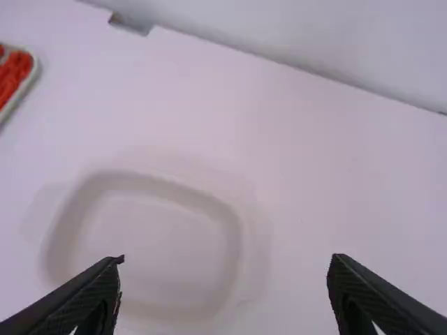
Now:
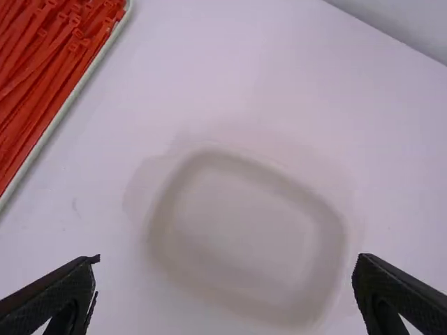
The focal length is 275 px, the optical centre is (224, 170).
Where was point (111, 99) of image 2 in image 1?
[19, 145]
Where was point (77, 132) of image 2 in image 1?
out of view
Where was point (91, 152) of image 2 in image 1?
out of view
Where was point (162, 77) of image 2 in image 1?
[68, 121]
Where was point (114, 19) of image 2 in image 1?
[20, 79]
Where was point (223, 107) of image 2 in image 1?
[126, 139]
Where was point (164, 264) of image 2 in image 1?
hidden
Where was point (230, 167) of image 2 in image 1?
[133, 187]
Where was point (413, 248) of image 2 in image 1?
[322, 236]
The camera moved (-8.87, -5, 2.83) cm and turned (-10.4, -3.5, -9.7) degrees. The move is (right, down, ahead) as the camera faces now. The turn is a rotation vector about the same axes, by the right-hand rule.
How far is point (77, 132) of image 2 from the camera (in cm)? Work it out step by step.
Same point in image 1: out of view, so can't triangulate
Depth by eye ≈ 27.7 cm
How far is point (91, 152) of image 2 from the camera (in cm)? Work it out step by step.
Same point in image 1: out of view, so can't triangulate
Depth by eye ≈ 27.6 cm
